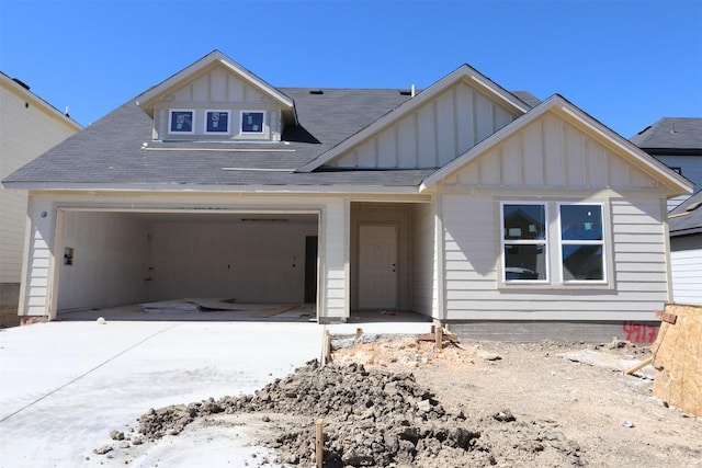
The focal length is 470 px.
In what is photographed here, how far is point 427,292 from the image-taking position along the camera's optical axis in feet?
32.1

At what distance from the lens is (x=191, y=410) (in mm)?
4215

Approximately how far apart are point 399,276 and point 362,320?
2.74 meters

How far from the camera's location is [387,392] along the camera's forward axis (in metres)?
4.77

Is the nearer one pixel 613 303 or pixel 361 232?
pixel 613 303

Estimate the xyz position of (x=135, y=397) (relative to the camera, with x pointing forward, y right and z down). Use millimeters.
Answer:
(4738, -2157, 1635)

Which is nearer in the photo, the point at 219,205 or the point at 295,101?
the point at 219,205

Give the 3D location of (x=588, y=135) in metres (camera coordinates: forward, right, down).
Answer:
(8.87, 4.45, -1.85)

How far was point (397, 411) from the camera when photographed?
4.20 meters

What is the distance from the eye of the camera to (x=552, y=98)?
870cm

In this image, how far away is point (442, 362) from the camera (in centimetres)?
709

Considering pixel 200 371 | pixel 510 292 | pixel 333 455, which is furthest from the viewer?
pixel 510 292

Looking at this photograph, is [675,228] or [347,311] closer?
[347,311]

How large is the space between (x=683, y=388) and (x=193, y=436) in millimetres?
4974

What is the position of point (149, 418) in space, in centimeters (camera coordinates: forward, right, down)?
(400, -170, 156)

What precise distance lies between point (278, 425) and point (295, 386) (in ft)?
3.30

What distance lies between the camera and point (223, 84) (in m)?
11.6

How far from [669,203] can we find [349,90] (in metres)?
13.3

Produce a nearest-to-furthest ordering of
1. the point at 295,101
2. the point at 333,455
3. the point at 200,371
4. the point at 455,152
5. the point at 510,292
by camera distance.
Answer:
the point at 333,455, the point at 200,371, the point at 510,292, the point at 455,152, the point at 295,101

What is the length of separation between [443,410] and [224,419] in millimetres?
1995

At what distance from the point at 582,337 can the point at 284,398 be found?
20.7 ft

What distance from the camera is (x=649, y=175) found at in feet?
29.1

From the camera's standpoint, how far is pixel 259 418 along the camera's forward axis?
414cm
